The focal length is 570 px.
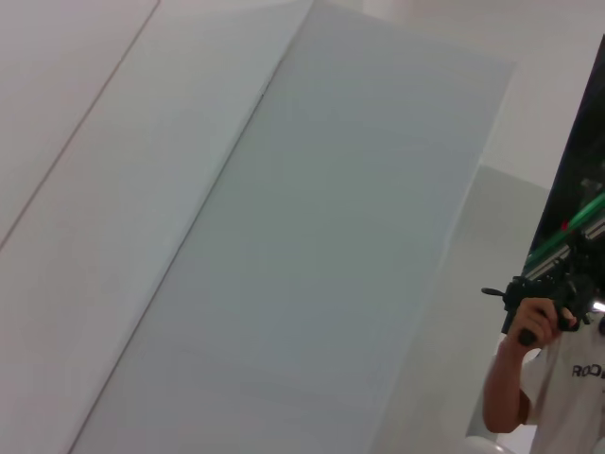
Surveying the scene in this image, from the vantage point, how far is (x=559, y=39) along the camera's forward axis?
2.272 metres

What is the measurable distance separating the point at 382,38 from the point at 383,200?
12.37 inches

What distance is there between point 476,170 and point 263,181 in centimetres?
36.1

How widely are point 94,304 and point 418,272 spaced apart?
48.5cm

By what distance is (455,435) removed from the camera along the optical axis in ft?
6.052

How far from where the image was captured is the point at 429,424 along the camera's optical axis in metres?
1.844

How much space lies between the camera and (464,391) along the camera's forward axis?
188.0cm

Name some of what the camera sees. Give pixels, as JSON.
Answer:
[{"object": "person", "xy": [558, 379]}]

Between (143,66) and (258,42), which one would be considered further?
(258,42)

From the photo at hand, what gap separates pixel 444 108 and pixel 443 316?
1.084m

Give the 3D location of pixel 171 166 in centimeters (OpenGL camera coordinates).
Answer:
(-16.4, 8.3, -76.1)

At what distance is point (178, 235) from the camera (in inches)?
34.65

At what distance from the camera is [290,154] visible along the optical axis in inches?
37.93

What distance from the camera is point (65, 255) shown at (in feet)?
2.015

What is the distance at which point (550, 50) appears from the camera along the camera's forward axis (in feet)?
7.382

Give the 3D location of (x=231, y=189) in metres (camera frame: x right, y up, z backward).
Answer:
(-0.107, 0.065, -0.941)

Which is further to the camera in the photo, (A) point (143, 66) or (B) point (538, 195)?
(B) point (538, 195)

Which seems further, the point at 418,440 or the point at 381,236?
the point at 418,440
